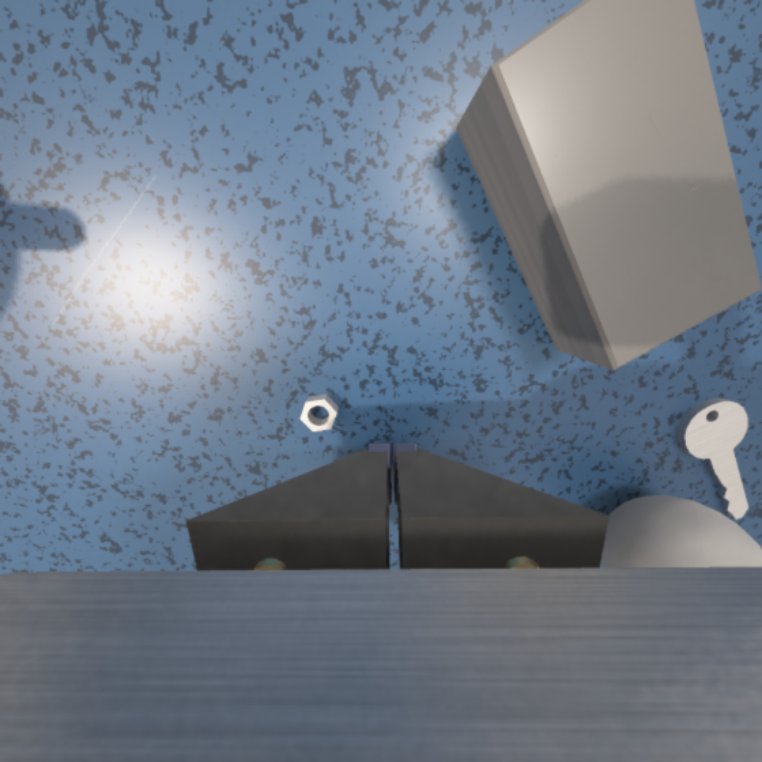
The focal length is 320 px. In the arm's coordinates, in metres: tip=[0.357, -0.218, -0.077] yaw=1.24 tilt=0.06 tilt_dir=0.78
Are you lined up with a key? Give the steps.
Key: at (717, 445)
Spot straight below the gripper: (391, 456)
Gap right in the image ≈ 0.108 m
Gap up in the image ≈ 0.001 m
Image right, in the arm's axes = (cos(yaw), sin(yaw)) = (cos(1.24), sin(1.24)) = (0.325, 0.946)
Image up, in the arm's axes = (-sin(yaw), cos(yaw)) = (-0.946, 0.325)
Move = gap right × image right + gap up × image up = 0.108 × (0.325, 0.946) + 0.001 × (-0.946, 0.325) = (0.034, 0.102) m
Goal = tip + move = (0.357, -0.218) + (0.034, 0.102) = (0.391, -0.116) m
Distance to move = √(0.034² + 0.102²) = 0.108 m
Lined up (within 0.02 m)? 0.108 ≥ 0.02, so no
